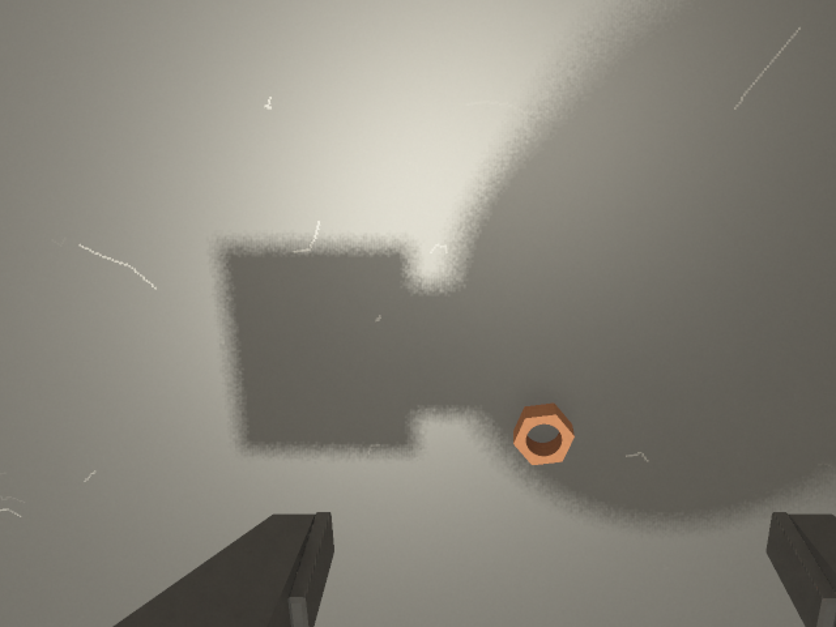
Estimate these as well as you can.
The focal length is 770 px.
Operator: left or right of the jaws: the point at (282, 69)
Format: JSON
Robot: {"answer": "left"}
Operator: If we only count the gripper's forward direction, how far is the nut @ (547, 448) from the fingertips in centimetres? Format: JSON
Robot: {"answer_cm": 2.8}
Operator: Is the closest approach of the TCP's axis to the point at (463, 51) within 3 centimetres? Format: JSON
Robot: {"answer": false}
